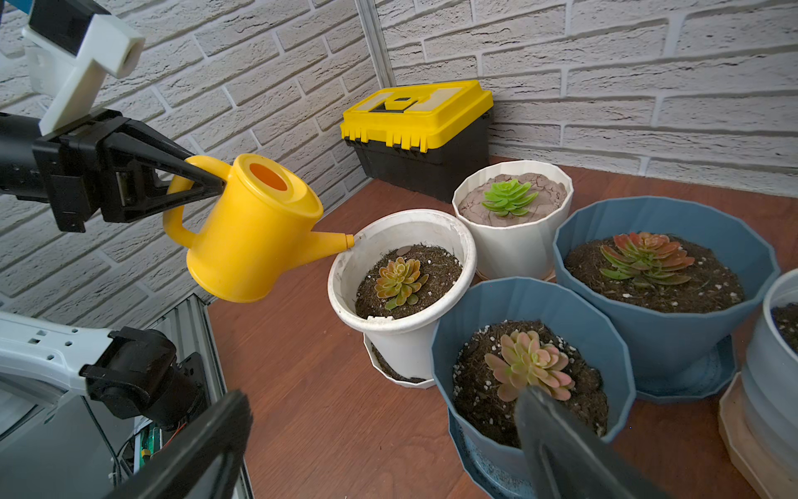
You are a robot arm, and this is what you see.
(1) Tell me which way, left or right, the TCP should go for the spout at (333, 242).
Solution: Left.
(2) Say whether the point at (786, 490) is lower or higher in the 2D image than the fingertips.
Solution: Lower.
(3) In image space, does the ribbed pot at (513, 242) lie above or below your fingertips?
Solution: Above.
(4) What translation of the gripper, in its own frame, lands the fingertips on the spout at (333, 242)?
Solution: 0.066 metres left / 0.060 metres down / 0.242 metres forward.
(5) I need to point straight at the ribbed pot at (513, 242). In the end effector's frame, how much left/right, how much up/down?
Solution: 0.149 metres right / 0.056 metres down.
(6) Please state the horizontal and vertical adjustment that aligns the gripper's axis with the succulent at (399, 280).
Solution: 0.014 metres right / 0.092 metres down.
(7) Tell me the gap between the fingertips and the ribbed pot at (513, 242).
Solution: 0.284 metres.
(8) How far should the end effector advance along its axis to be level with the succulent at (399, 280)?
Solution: 0.213 metres.
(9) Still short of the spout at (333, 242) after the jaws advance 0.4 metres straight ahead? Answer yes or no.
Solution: No.
